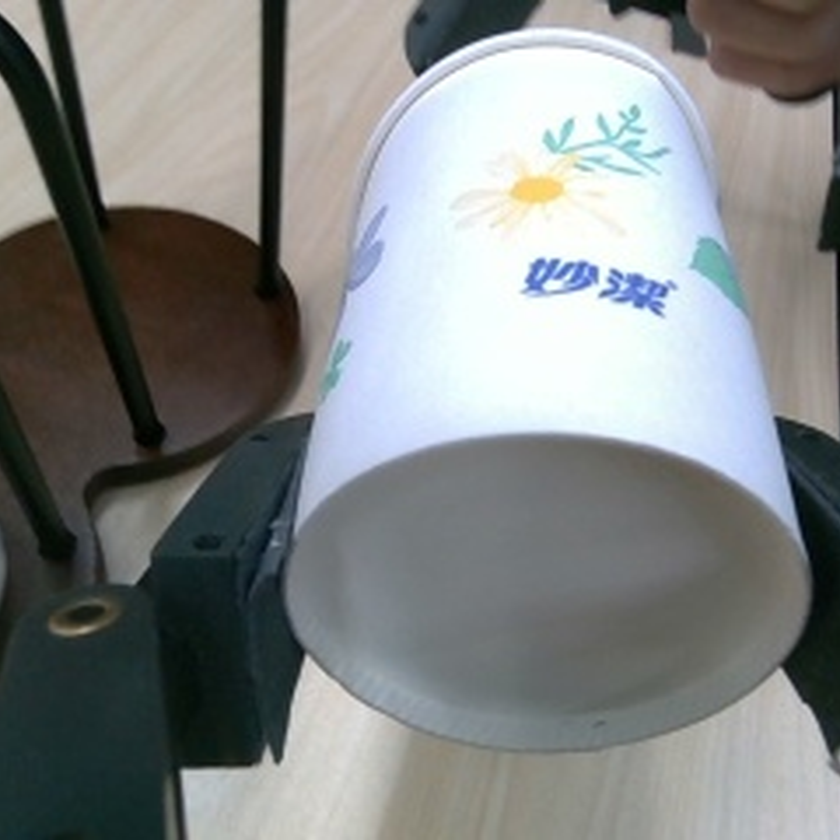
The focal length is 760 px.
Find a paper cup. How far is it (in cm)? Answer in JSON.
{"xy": [551, 579], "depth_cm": 6.9}
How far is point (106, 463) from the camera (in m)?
0.20
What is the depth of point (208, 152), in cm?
30.3
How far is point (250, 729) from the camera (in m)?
0.07
